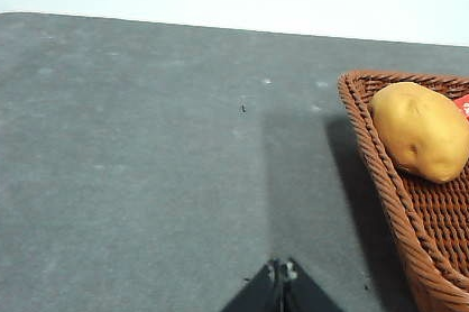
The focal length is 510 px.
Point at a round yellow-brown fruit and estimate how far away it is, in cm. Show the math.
Location: (424, 131)
Endpoints: (403, 169), (435, 92)
Size in the image = sqrt((435 - 403)^2 + (169 - 92)^2) = 83 px
Physical size ≈ 6.4 cm
Depth = focal length * physical size / size in the image = 510 * 6.4 / 83 = 39.3 cm
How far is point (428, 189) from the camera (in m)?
0.400
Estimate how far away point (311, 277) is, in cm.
31.5
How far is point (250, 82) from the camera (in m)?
0.572
